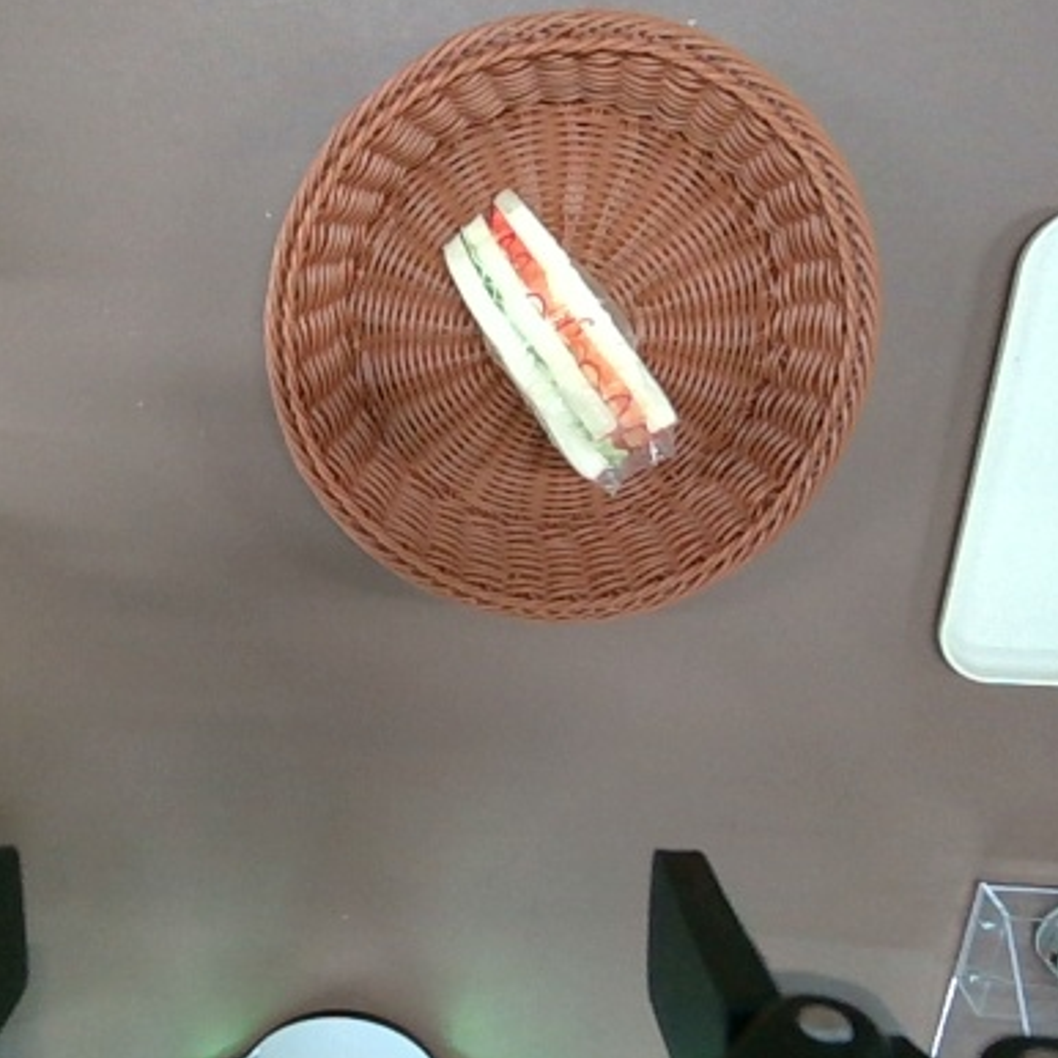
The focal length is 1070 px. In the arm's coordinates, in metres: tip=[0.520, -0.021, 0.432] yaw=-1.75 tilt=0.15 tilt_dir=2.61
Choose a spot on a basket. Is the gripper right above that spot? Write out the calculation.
Basket: at (365, 401)
Where the gripper would land: (437, 382)
Gap right in the image ~ -0.038 m
Gap up in the image ~ -0.010 m
Image right, in the arm's axes = (cos(yaw), sin(yaw)) = (cos(-1.75), sin(-1.75)) = (-0.178, -0.984)
Image up, in the arm's axes = (-sin(yaw), cos(yaw)) = (0.984, -0.178)
Move = gap right * image right + gap up * image up = -0.038 * (-0.178, -0.984) + (-0.010) * (0.984, -0.178) = (-0.003, 0.039) m
Target = tip + move = (0.520, -0.021) + (-0.003, 0.039) = (0.517, 0.018) m
Length of the move = sqrt((-0.003)**2 + 0.039**2) = 0.039 m
Lined up (within 0.02 m)? 0.039 >= 0.02, so no
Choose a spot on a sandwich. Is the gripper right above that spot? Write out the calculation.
Sandwich: at (560, 343)
Where the gripper would land: (437, 382)
Gap right in the image ~ 0.058 m
Gap up in the image ~ 0.032 m
Image right, in the arm's axes = (cos(yaw), sin(yaw)) = (cos(-1.75), sin(-1.75)) = (-0.178, -0.984)
Image up, in the arm's axes = (-sin(yaw), cos(yaw)) = (0.984, -0.178)
Move = gap right * image right + gap up * image up = 0.058 * (-0.178, -0.984) + 0.032 * (0.984, -0.178) = (0.021, -0.063) m
Target = tip + move = (0.520, -0.021) + (0.021, -0.063) = (0.541, -0.084) m
Length of the move = sqrt(0.021**2 + (-0.063)**2) = 0.066 m
Lined up (within 0.02 m)? 0.066 >= 0.02, so no
